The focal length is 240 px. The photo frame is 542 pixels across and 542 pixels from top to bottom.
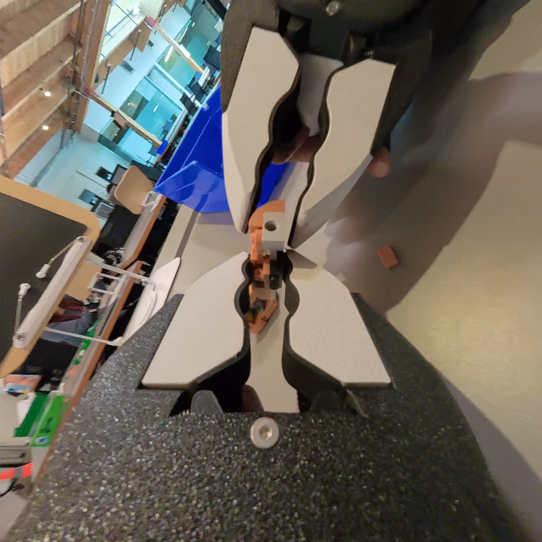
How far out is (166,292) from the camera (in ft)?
1.474

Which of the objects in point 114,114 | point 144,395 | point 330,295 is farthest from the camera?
point 114,114

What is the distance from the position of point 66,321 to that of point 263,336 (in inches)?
85.35

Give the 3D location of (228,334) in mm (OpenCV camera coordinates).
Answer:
(-14, 21, 77)

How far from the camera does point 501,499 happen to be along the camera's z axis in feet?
0.280

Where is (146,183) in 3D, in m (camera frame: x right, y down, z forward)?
(-1.031, -0.725, 1.936)

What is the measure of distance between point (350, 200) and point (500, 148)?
0.093 meters

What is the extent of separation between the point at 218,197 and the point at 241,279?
0.277m

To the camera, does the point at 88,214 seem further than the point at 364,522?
Yes

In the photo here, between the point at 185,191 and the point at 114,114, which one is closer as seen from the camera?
the point at 185,191

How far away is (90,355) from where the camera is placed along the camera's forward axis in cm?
139.2

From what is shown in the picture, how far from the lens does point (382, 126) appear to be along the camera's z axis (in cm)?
10.8

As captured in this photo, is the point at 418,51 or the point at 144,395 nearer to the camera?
the point at 144,395

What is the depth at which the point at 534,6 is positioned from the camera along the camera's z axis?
0.162 meters

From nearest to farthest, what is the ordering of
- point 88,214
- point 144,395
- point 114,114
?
point 144,395 → point 88,214 → point 114,114

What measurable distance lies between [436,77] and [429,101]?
29 mm

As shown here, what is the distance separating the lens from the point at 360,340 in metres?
0.076

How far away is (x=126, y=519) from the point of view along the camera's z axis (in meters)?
0.039

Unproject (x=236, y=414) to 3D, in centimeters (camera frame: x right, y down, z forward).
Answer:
(-0.8, 3.2, 5.3)

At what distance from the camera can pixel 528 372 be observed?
94 mm

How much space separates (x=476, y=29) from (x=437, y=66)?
3.0 cm

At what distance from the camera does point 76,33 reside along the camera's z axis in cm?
488.2

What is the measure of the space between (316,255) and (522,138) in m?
0.137
